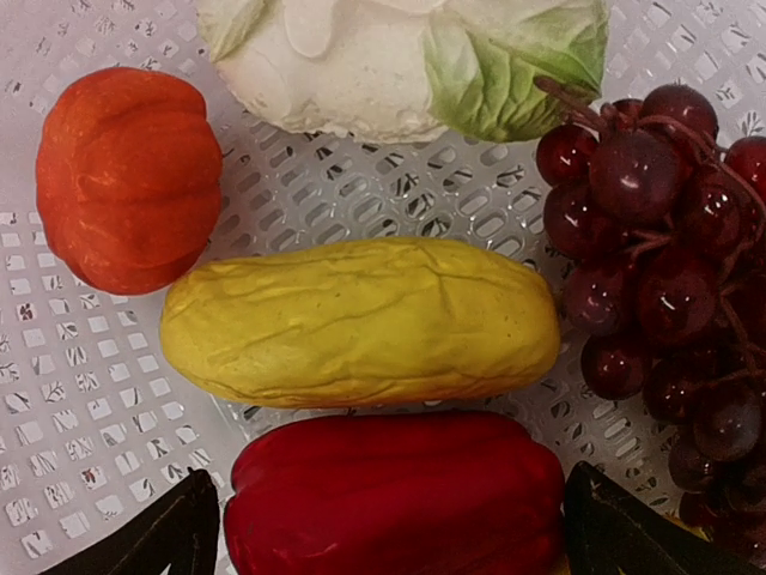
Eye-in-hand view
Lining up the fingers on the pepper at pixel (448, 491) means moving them 12 millimetres to the right and 14 millimetres up.
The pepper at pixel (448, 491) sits 78 millimetres from the camera.
